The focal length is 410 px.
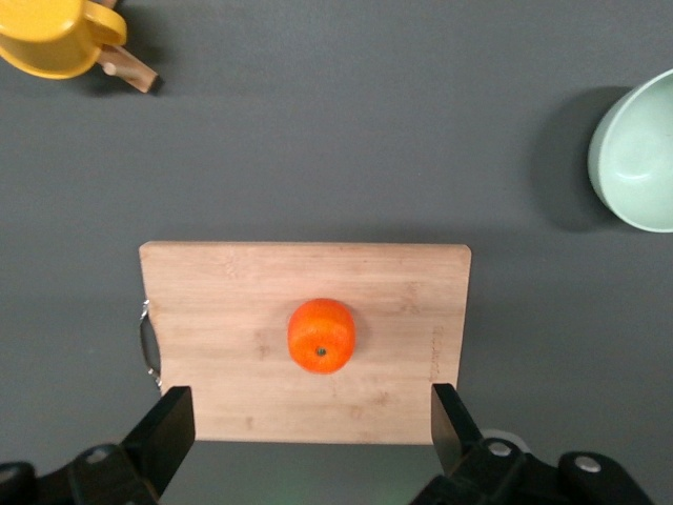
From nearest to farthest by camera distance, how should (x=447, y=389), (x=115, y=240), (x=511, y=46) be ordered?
(x=447, y=389) < (x=511, y=46) < (x=115, y=240)

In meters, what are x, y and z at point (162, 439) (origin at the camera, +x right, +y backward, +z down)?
(-0.054, -0.124, 0.056)

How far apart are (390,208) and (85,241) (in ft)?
1.031

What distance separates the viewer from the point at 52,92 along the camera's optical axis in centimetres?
37.3

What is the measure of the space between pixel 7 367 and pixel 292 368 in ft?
1.089

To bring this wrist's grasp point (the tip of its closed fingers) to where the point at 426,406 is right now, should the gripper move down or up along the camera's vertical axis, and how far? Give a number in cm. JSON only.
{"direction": "down", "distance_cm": 10.6}

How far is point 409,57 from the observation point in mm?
359

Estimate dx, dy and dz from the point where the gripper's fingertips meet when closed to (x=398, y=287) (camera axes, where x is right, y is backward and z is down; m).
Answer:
(0.069, -0.249, -0.031)

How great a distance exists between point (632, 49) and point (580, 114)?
0.063m

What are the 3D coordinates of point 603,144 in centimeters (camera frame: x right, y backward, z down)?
(21.6, -33.1, -9.2)

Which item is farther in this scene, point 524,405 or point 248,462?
point 248,462

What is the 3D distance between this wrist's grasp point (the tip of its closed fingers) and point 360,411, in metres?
0.320

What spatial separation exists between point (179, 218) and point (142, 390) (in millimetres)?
217

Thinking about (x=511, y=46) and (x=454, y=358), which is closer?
(x=511, y=46)

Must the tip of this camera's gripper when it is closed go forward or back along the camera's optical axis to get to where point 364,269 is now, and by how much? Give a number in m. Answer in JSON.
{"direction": "forward", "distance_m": 0.244}

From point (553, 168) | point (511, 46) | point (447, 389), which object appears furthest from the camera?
point (553, 168)

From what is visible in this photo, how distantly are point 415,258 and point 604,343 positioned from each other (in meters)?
0.237

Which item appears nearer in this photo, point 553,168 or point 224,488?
point 553,168

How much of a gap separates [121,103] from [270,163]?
147 millimetres

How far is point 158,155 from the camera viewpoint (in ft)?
1.278

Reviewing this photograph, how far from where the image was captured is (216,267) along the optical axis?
1.350 ft

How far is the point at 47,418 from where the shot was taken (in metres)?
0.487

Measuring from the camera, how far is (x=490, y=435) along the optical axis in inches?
18.98

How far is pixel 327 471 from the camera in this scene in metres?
0.503

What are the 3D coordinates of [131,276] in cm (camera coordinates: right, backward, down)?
(-22.0, -42.8, 2.0)

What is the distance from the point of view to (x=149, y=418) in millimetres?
125

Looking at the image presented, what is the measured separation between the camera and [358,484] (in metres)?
0.509
